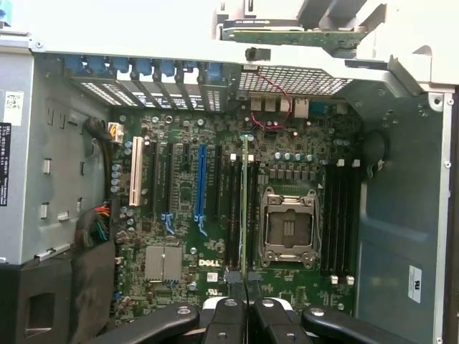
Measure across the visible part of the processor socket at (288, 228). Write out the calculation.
Real size ≈ 8.3 cm
Endpoints: (288, 260), (289, 195)
Apparent size = √((289 - 288)² + (260 - 195)²) = 65 px
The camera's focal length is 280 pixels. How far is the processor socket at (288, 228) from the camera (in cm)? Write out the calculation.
Depth = focal length × real size / apparent size = 280 × 8.3 / 65 = 35.8 cm
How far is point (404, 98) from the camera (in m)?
0.24
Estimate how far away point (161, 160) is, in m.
0.36
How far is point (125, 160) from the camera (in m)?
0.36
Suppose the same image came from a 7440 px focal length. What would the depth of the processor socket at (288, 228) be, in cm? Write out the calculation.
Depth = focal length × real size / apparent size = 7440 × 8.3 / 65 = 950.0 cm
